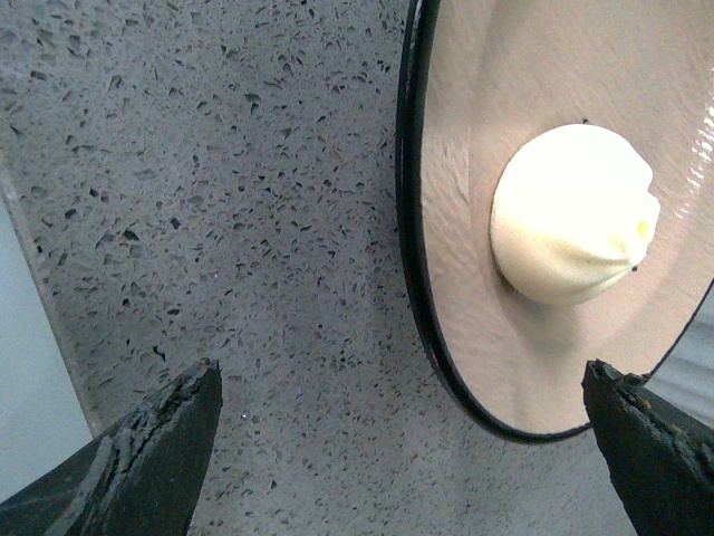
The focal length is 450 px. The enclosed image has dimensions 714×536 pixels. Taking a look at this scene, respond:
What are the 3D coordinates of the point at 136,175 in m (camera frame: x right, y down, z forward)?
(-0.051, -0.023, 0.102)

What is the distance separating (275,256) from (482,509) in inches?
7.69

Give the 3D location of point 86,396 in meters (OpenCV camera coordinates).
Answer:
(-0.066, 0.030, 0.107)

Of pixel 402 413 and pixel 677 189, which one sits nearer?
pixel 402 413

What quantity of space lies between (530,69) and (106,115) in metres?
0.121

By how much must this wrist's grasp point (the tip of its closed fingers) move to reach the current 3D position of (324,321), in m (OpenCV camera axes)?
(-0.019, -0.007, 0.043)

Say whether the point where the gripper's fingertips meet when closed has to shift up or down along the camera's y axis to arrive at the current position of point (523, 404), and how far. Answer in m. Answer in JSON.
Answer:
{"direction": "down", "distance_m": 0.020}

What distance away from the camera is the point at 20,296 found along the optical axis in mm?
94

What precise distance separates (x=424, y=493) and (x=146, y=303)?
0.155 m

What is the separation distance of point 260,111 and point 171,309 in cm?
5.6

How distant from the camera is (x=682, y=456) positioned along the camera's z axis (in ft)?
0.239

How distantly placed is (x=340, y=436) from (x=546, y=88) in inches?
5.47

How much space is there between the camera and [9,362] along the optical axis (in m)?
0.096

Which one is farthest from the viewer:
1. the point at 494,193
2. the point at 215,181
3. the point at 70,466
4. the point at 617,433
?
the point at 494,193

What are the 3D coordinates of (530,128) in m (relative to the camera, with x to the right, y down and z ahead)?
(0.056, -0.047, 0.144)

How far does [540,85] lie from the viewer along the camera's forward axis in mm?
143

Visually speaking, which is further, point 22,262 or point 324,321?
point 324,321

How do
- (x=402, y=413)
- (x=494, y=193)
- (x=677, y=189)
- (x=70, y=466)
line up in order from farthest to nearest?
1. (x=677, y=189)
2. (x=402, y=413)
3. (x=494, y=193)
4. (x=70, y=466)

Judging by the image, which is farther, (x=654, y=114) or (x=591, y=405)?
(x=654, y=114)

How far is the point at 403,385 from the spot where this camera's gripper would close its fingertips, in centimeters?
7.8

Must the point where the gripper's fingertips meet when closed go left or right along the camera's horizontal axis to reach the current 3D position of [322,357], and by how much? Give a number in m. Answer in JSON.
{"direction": "left", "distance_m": 0.019}

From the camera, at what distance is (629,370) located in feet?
0.611

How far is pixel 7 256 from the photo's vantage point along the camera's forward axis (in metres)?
0.091

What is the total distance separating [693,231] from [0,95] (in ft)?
0.848

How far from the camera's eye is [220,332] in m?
0.124

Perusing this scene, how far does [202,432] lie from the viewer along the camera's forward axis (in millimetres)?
88

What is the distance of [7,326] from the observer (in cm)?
9.4
